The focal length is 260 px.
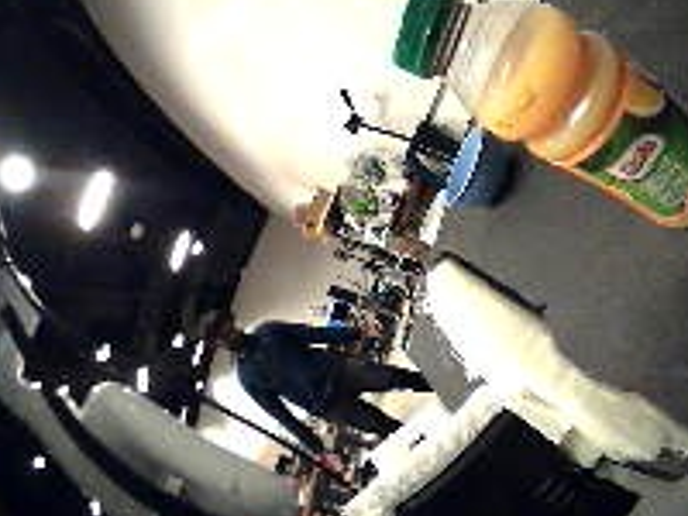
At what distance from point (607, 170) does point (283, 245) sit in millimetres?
6582

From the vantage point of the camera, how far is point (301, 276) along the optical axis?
633.5 cm

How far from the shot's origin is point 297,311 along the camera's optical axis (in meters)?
6.306

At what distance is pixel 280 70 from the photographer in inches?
46.73

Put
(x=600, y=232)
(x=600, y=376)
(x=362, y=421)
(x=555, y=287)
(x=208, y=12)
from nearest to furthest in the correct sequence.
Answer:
1. (x=600, y=376)
2. (x=600, y=232)
3. (x=555, y=287)
4. (x=208, y=12)
5. (x=362, y=421)

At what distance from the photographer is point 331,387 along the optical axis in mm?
1446

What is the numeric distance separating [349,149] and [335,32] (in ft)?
3.249

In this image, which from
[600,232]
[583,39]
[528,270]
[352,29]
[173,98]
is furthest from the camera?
[173,98]

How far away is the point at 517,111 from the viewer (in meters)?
0.071

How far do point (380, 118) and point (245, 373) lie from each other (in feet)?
4.932

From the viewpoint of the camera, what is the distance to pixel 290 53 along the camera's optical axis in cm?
102.0

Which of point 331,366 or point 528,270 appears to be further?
point 331,366

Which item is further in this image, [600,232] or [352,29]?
[352,29]

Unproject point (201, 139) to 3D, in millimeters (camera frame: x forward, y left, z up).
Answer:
(3271, 2054, 1500)

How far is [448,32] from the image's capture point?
2.65 inches

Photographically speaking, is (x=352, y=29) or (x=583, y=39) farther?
(x=352, y=29)

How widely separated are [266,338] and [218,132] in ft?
7.778

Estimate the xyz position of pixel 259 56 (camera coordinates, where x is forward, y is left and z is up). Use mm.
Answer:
(1131, 508, 1013)

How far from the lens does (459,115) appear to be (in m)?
0.964

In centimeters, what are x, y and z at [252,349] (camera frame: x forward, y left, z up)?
(137.8, 47.8, -47.9)

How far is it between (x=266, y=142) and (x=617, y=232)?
2601mm

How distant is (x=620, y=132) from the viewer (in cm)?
5.4

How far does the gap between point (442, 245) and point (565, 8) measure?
0.617 m
